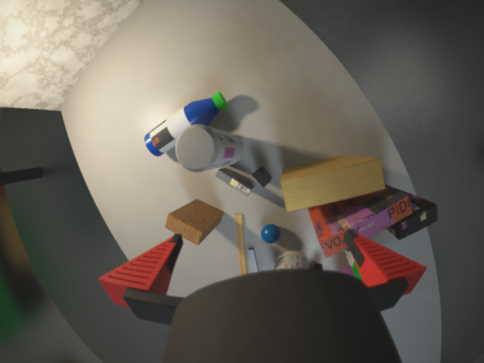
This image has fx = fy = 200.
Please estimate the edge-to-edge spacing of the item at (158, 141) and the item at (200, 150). 2.3 cm
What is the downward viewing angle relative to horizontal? 75°
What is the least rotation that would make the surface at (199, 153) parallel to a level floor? 0°
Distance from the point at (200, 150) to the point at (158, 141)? 14.6 cm
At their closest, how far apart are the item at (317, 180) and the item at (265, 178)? 2.0 cm
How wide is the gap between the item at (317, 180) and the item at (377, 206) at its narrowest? 1.2 cm
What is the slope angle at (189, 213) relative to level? 90°
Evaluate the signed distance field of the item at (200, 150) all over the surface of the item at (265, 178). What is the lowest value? 3.4 cm
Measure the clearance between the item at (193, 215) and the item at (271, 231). 7.3 cm
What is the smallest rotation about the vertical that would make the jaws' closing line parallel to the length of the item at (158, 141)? 26°
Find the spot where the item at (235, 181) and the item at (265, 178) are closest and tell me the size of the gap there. 1.9 cm
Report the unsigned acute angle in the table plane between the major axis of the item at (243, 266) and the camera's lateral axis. 86°
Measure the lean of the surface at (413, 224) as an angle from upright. 90°
